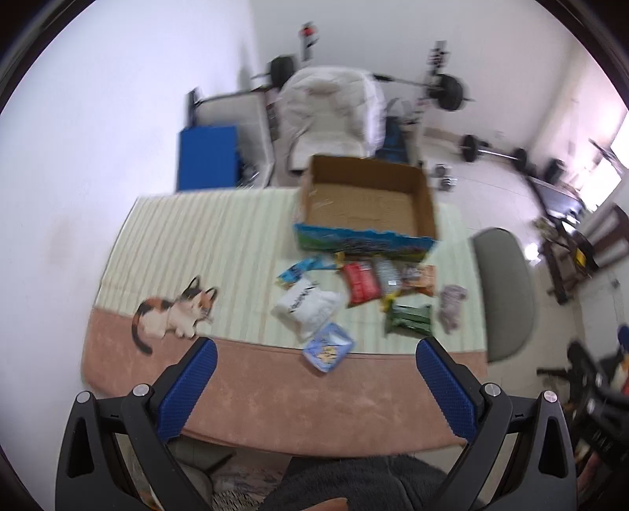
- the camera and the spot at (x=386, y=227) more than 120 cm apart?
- No.
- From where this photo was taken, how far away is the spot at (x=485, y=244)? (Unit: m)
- Maybe 0.571 m.
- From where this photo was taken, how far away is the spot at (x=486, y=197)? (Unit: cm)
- Close to 164.3 cm.
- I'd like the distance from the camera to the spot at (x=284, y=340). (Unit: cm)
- It's roughly 51.4 cm from the lens.
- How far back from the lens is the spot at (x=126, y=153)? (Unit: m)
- 0.614 m or so.
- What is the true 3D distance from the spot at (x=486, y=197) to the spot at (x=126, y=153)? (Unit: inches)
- That's roughly 94.9 in.
